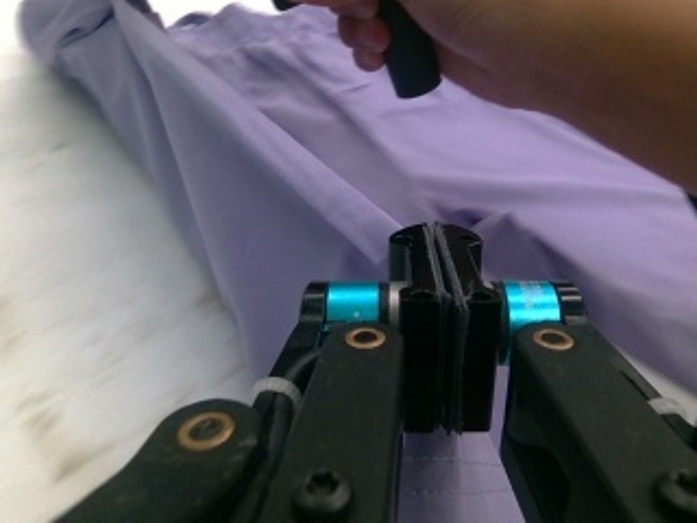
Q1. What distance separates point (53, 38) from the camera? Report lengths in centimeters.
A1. About 27.0 centimeters.

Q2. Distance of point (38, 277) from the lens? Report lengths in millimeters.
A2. About 190 millimeters.

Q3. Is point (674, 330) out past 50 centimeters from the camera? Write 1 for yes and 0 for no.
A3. 0

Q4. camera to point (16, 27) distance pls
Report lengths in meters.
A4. About 0.315 meters.

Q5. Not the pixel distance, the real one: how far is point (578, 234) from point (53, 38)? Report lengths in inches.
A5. About 12.4 inches.

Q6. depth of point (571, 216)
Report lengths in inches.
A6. About 11.0 inches.

